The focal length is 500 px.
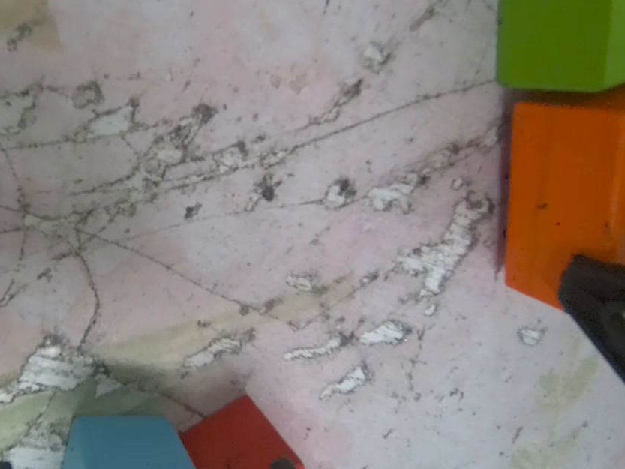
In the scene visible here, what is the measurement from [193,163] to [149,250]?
2.4 centimetres

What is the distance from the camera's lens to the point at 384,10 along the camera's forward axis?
0.149m

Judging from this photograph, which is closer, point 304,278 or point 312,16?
point 312,16

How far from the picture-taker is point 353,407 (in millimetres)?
186

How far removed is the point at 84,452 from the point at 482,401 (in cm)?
15.8

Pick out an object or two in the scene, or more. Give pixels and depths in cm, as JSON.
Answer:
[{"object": "red block", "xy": [235, 468], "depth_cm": 13.6}]

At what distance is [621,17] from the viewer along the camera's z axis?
0.155 m

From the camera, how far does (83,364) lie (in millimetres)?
123

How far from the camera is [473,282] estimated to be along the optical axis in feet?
0.666

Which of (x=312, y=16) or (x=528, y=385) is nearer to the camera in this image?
(x=312, y=16)

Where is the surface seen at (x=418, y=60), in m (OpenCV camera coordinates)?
(0.028, -0.047, 0.161)

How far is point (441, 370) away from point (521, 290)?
3.7 cm

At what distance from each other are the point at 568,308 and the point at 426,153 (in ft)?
0.191

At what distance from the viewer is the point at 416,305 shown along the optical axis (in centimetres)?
19.0

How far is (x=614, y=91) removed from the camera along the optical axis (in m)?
0.174

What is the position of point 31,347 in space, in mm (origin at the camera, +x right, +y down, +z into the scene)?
(-69, 27, 113)

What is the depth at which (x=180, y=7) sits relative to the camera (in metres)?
0.114

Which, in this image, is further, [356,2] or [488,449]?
[488,449]
